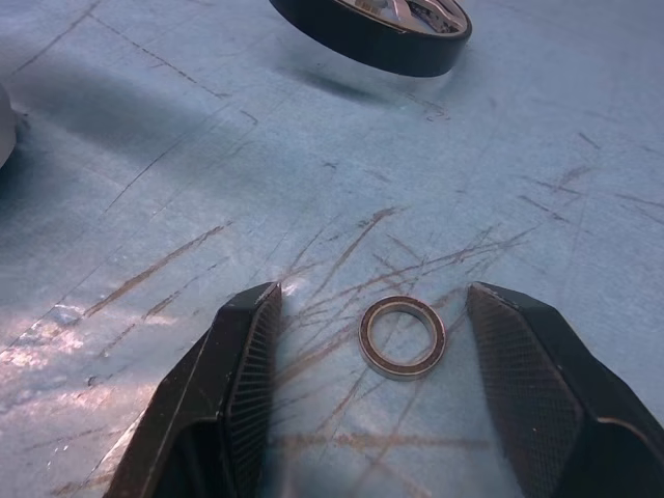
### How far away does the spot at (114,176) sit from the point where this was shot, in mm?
Looks like 127 mm.

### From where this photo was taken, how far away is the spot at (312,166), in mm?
Roughly 134 mm.

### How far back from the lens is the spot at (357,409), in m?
That's 0.090 m.

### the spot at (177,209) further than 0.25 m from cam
No.

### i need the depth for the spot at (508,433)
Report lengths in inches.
Somewhere near 3.3 in.

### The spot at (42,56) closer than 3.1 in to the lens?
No.

